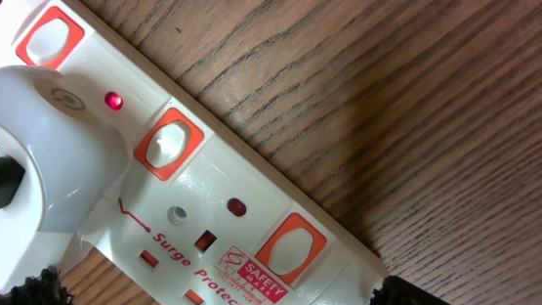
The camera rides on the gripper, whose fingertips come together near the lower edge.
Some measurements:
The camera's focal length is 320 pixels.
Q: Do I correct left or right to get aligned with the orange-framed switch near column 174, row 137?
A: Going by the photo, left.
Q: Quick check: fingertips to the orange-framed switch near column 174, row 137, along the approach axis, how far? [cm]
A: About 3.1 cm along the axis.
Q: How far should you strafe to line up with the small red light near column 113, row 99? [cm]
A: About 3.8 cm to the left, I think.
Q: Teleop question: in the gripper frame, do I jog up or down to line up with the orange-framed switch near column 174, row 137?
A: It's up in the gripper's frame.
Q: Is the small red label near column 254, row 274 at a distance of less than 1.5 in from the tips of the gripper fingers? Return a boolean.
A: True
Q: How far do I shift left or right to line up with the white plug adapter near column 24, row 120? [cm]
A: Just about 5.0 cm to the left.
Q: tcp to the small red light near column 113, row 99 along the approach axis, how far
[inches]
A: The small red light near column 113, row 99: 1.4 in.
